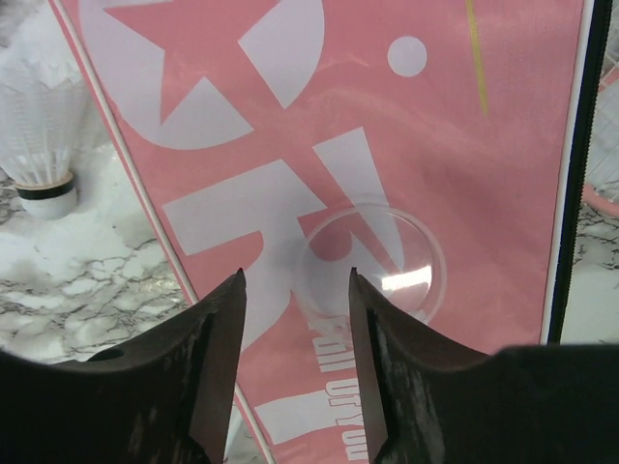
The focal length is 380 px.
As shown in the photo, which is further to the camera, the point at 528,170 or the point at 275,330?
the point at 275,330

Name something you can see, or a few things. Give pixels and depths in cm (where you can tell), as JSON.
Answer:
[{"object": "racket", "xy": [604, 169], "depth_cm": 19.4}, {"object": "clear lid", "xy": [388, 261]}]

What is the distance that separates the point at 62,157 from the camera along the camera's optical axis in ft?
0.651

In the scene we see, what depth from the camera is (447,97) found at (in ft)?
0.501

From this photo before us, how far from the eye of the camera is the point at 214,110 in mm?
162

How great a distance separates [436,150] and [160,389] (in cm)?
13.6

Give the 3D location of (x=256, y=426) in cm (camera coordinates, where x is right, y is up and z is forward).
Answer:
(-3.0, -10.6, 20.7)

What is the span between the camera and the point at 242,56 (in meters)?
0.155

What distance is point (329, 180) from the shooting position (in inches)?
6.49

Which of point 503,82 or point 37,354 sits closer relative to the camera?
point 503,82

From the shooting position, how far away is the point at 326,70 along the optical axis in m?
0.153

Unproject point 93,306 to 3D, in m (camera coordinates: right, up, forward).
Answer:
(-0.140, -0.047, 0.240)

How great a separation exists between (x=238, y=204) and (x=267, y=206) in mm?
14

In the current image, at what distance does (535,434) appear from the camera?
1.28 inches

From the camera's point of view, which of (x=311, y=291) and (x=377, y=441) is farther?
(x=311, y=291)

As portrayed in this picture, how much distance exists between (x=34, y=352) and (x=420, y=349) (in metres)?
0.280

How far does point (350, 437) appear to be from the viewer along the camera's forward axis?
0.673 ft

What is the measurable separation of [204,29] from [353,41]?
0.061 metres
